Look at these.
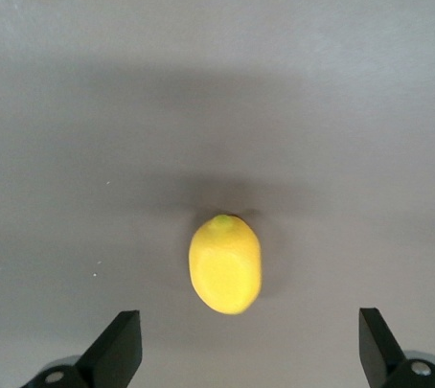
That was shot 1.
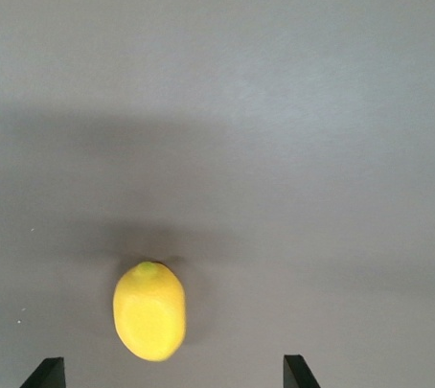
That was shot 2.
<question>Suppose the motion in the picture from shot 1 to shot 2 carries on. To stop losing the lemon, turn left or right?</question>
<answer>left</answer>
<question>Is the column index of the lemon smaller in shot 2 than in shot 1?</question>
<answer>yes</answer>
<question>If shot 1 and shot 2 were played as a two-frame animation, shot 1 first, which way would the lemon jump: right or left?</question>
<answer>left</answer>
